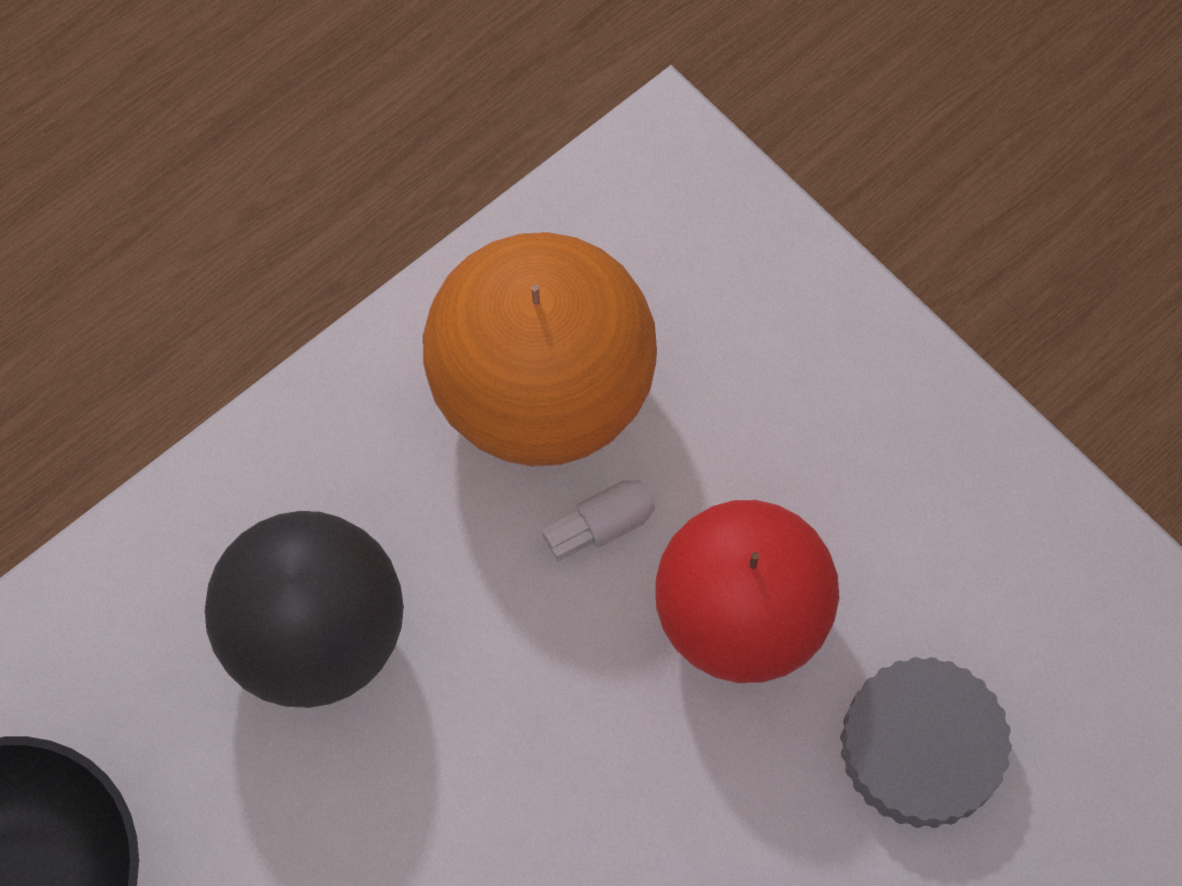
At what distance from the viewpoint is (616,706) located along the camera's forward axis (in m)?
0.641

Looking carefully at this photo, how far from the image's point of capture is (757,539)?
1.978ft

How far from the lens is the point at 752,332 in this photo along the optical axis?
694 mm

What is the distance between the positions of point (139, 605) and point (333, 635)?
4.04 inches

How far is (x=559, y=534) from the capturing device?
651 millimetres

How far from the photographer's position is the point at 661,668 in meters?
0.645

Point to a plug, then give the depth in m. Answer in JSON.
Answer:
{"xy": [601, 519], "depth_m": 0.652}

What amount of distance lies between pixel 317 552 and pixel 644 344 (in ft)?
0.438

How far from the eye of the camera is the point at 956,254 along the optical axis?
1.539m

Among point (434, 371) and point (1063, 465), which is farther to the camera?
point (1063, 465)

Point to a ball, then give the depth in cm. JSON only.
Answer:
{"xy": [303, 609], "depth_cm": 58.7}

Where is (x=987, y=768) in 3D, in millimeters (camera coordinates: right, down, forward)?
(134, 110, 617)

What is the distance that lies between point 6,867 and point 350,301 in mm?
947

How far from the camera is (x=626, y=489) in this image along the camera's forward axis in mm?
656

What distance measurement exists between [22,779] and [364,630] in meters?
0.133

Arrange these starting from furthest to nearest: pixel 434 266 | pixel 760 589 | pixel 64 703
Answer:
1. pixel 434 266
2. pixel 64 703
3. pixel 760 589

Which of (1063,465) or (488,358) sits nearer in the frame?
(488,358)

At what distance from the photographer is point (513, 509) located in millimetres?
668

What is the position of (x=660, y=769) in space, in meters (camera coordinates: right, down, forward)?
(0.024, 0.113, 0.632)
